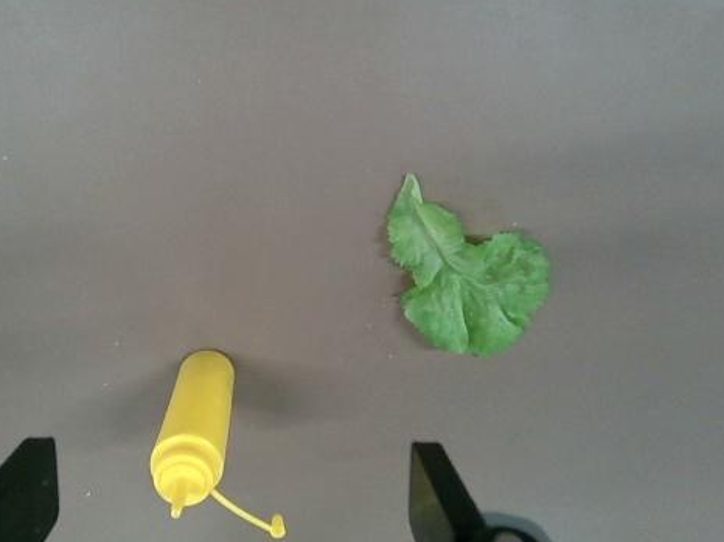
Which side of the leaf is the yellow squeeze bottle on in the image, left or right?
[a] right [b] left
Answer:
[b] left
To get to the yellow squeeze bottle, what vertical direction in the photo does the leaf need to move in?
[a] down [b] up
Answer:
[a] down
